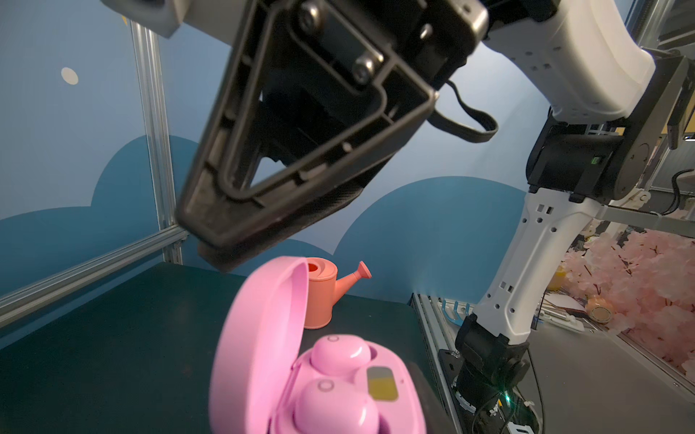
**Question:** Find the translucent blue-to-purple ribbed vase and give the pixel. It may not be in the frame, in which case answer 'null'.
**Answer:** null

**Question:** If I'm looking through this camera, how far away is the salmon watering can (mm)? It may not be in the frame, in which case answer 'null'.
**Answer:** Roughly 469mm.

